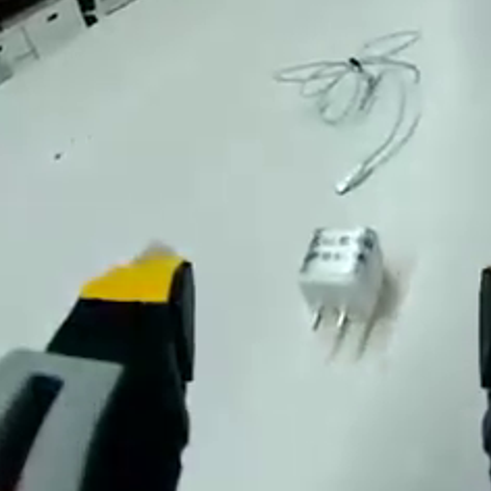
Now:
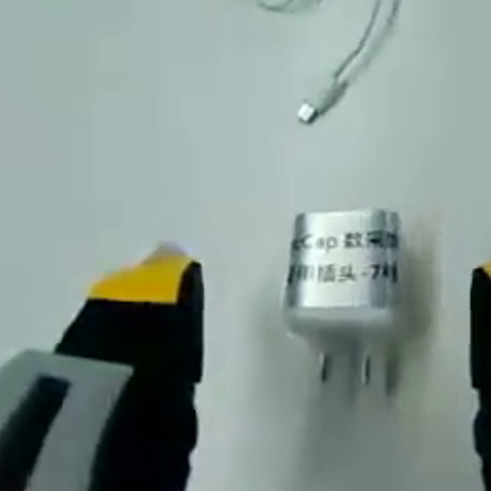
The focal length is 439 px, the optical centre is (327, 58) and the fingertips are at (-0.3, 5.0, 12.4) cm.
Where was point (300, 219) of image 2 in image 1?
[318, 231]
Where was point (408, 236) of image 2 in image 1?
[386, 257]
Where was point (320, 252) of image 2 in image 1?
[325, 246]
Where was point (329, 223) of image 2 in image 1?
[334, 232]
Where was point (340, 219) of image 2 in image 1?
[341, 231]
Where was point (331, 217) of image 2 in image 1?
[337, 230]
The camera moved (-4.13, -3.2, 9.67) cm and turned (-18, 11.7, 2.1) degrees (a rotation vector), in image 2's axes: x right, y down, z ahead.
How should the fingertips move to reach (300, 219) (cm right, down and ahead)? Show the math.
Match in image 1: (318, 231)
Lens distortion: small
With the camera's turn undone = (318, 231) rotated by (18, -11.7, -2.1) degrees = (233, 89)
Shift in y = 89 − 219 = -130 px
Pixels from centre = 89 − 58 = 31 px
Depth = (focal length × move down − pixels from centre × move ahead) ÷ shift = (439 × (-3.2) − 31 × 9.67) ÷ (-130) = (-1404.8 − 299.77) ÷ (-130) = -1704.57 ÷ (-130) = 13.1 cm
Right of the camera ≈ -0.8 cm
Down from the camera ≈ 5.0 cm
From the fingertips = (right, down, depth) − fingertips = (-0.8, 5.0, 13.1) − (-0.3, 5.0, 12.4) = (-0.5, 0.0, 0.7) cm
Would closing now pinch that exact spot? maybe
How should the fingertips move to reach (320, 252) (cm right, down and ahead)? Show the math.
Match in image 1: (325, 246)
Lens distortion: large, but it mostly cancels out here
With the camera's turn undone = (325, 246) rotated by (18, -11.7, -2.1) degrees = (241, 101)
Shift in y = 101 − 252 = -151 px
Pixels from centre = 101 − 58 = 43 px
Depth = (focal length × move down − pixels from centre × move ahead) ÷ shift = (439 × (-3.2) − 43 × 9.67) ÷ (-151) = (-1404.8 − 415.81) ÷ (-151) = -1820.61 ÷ (-151) = 12.1 cm
Right of the camera ≈ -0.2 cm
Down from the camera ≈ 5.7 cm
From the fingertips = (right, down, depth) − fingertips = (-0.2, 5.7, 12.1) − (-0.3, 5.0, 12.4) = (0.1, 0.7, -0.3) cm
Would closing now pinch that exact spot? yes
